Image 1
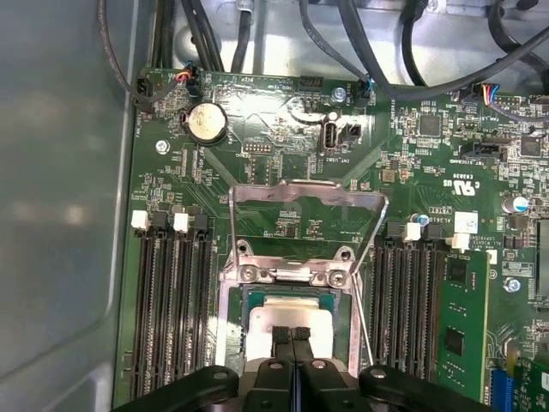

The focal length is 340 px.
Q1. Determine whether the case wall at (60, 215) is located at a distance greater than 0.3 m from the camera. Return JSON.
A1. {"value": false}

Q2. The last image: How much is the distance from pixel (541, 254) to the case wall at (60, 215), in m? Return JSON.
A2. {"value_m": 0.234}

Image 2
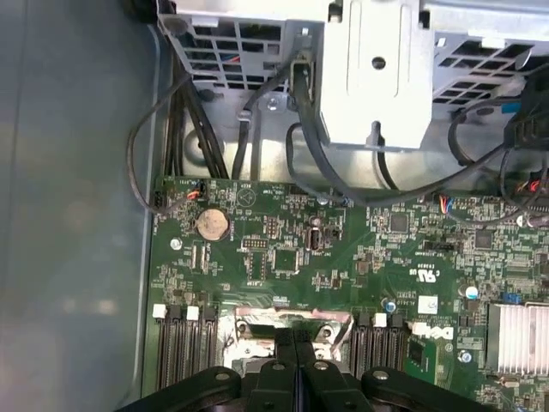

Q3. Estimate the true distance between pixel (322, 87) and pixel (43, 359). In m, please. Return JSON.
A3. {"value_m": 0.148}

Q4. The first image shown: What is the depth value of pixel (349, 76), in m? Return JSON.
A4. {"value_m": 0.201}

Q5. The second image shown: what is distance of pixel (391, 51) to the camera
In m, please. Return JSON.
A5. {"value_m": 0.146}

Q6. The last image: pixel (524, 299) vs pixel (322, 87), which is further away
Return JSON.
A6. {"value": "pixel (524, 299)"}

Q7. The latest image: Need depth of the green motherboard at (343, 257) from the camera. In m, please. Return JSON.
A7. {"value_m": 0.224}

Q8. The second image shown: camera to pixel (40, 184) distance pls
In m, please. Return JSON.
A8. {"value_m": 0.110}

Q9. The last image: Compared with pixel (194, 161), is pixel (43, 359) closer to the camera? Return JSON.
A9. {"value": true}

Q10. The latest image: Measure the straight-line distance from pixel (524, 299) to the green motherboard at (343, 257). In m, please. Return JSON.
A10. {"value_m": 0.125}

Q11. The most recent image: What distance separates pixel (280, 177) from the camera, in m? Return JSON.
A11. {"value_m": 0.239}

